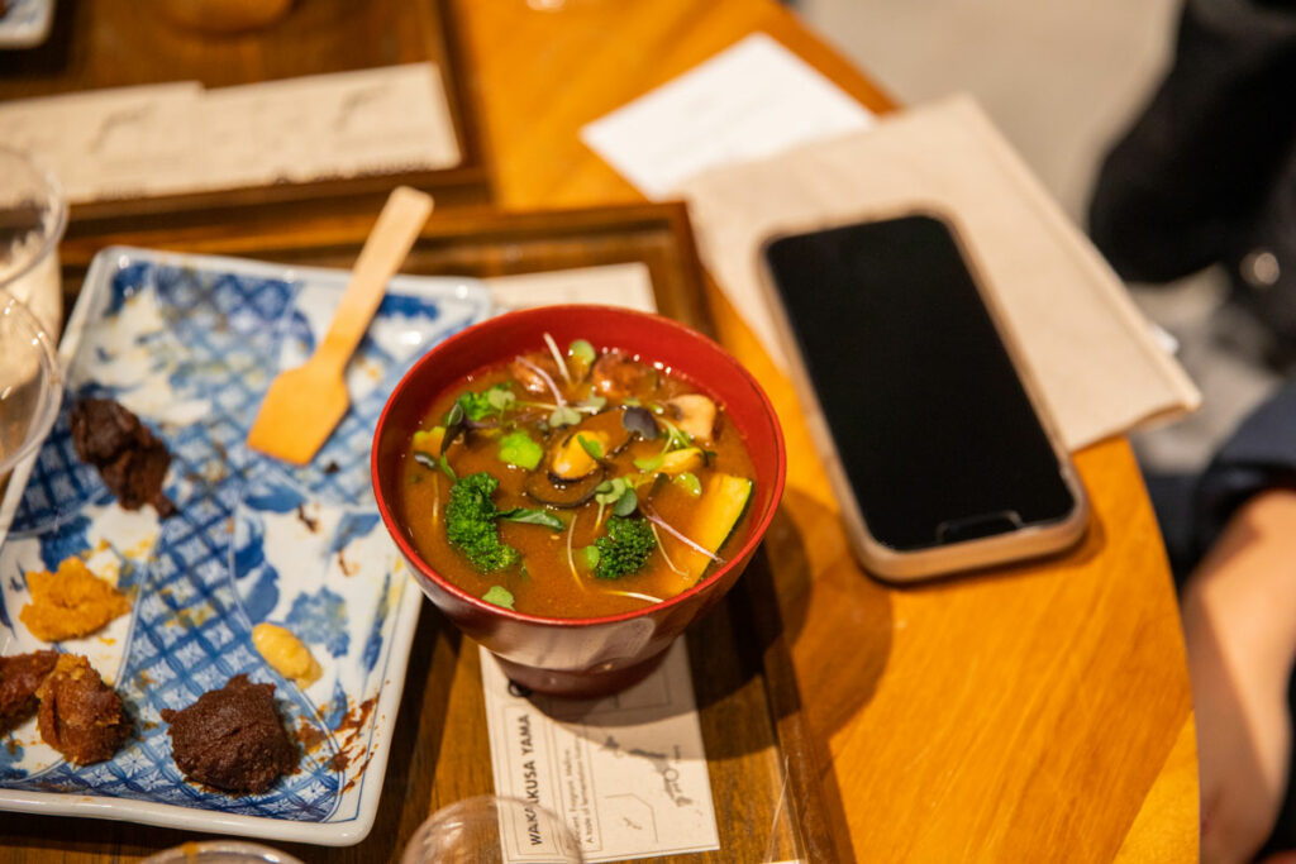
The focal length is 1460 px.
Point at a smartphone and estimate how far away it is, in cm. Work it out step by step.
Position in the image: (919, 400)
Opposite edges: (825, 229), (1008, 561)
Span in the image = √((1008 - 825)² + (561 - 229)²) = 379 px
Actual span ≈ 11.8 cm
Depth = focal length · actual span / span in the image = 1460 · 11.8 / 379 = 45.5 cm
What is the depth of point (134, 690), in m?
0.387
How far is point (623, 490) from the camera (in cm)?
38.4
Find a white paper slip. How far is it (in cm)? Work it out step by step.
Position in the image: (723, 117)
Opposite edges: (594, 151), (841, 89)
Span in the image = √((841 - 594)² + (151 - 89)²) = 255 px
Actual span ≈ 9.6 cm
Depth = focal length · actual span / span in the image = 1460 · 9.6 / 255 = 55.0 cm
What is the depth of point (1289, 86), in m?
0.674
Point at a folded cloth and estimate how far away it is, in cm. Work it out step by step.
Position in the image: (990, 225)
Opposite edges: (706, 171), (1200, 396)
Span in the image = √((1200 - 706)² + (396 - 171)²) = 543 px
Actual span ≈ 19.0 cm
Depth = focal length · actual span / span in the image = 1460 · 19.0 / 543 = 51.1 cm
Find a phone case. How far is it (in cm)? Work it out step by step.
Position in the image: (842, 485)
Opposite edges: (785, 233), (1005, 562)
Span in the image = √((1005 - 785)² + (562 - 233)²) = 396 px
Actual span ≈ 11.7 cm
Depth = focal length · actual span / span in the image = 1460 · 11.7 / 396 = 43.1 cm
